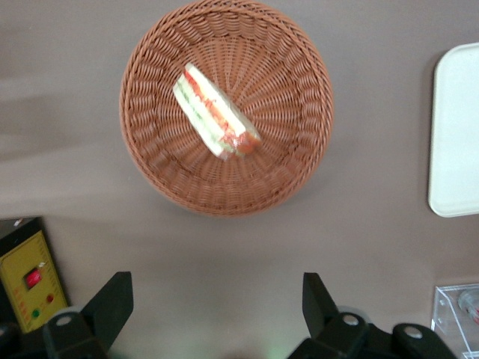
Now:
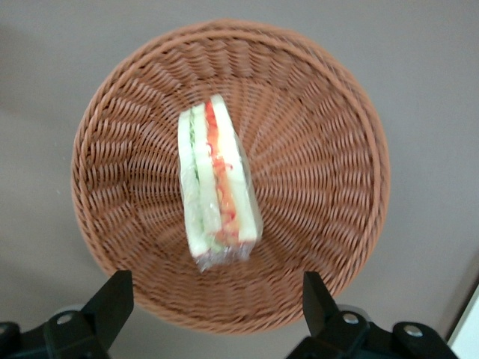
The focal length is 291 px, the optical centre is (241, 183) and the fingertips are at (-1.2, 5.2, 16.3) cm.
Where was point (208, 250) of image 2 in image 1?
[223, 150]
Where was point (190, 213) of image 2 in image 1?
[204, 135]
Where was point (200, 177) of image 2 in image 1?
[202, 116]
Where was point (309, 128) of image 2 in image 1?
[275, 65]
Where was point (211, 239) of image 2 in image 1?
[222, 143]
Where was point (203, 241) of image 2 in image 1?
[218, 146]
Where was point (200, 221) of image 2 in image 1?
[211, 137]
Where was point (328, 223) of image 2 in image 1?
[298, 132]
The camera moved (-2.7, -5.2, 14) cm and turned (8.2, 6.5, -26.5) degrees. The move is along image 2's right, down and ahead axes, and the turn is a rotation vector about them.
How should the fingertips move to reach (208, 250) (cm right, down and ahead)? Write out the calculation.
Same point in image 1: (223, 150)
Lens distortion: small
Corrected for the turn = (223, 150) rotated by (-8.2, -6.5, 26.5) degrees = (198, 178)
Shift in y = 178 - 250 = -72 px
Pixels from centre = 178 - 183 = -5 px
Depth = (focal length · move down - pixels from centre · move ahead) / shift = (291 · (-5.2) - (-5) · 14) / (-72) = (-1513.2 - (-70)) / (-72) = -1443.2 / (-72) = 20.0 cm
Right of the camera = (x - centre x) · depth / focal length = (208 - 241) · 20.0 / 291 = -2.3 cm
Down from the camera = (y - centre y) · depth / focal length = (250 - 183) · 20.0 / 291 = 4.6 cm
Offset = (right, down, depth) - fingertips = (-2.3, 4.6, 20.0) - (-1.2, 5.2, 16.3) = (-1.1, -0.6, 3.7) cm
Would closing now pinch that exact spot? no
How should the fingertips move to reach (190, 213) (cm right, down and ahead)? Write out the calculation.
Same point in image 1: (204, 135)
Lens distortion: small
Corrected for the turn = (204, 135) rotated by (-8.2, -6.5, 26.5) degrees = (188, 156)
Shift in y = 156 - 213 = -57 px
Pixels from centre = 156 - 183 = -27 px
Depth = (focal length · move down - pixels from centre · move ahead) / shift = (291 · (-5.2) - (-27) · 14) / (-57) = (-1513.2 - (-378)) / (-57) = -1135.2 / (-57) = 19.9 cm
Right of the camera = (x - centre x) · depth / focal length = (190 - 241) · 19.9 / 291 = -3.5 cm
Down from the camera = (y - centre y) · depth / focal length = (213 - 183) · 19.9 / 291 = 2.1 cm
Offset = (right, down, depth) - fingertips = (-3.5, 2.1, 19.9) - (-1.2, 5.2, 16.3) = (-2.3, -3.1, 3.6) cm
Would closing now pinch that exact spot? no
